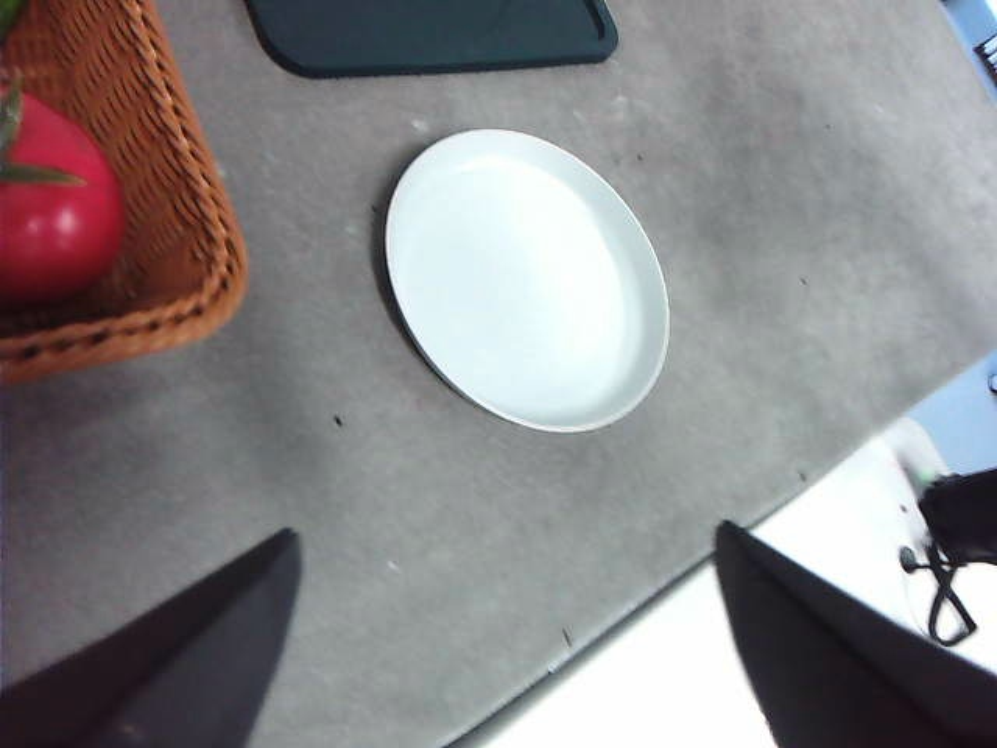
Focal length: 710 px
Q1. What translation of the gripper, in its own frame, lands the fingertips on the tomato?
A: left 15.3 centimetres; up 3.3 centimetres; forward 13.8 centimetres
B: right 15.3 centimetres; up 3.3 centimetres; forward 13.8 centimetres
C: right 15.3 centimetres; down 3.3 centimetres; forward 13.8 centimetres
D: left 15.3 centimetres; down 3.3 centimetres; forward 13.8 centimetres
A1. A

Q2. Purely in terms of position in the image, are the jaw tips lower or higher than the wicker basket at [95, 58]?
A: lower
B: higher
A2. A

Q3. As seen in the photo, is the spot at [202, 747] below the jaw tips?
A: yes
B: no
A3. A

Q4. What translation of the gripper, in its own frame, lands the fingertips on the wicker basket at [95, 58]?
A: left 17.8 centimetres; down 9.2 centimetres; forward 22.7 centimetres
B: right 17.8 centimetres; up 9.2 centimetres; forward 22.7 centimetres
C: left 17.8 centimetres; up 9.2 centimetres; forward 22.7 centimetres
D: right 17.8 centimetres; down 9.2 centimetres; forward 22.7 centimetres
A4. C

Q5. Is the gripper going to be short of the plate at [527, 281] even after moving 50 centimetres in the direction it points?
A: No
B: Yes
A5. A

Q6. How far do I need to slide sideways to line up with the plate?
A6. right 0.9 centimetres

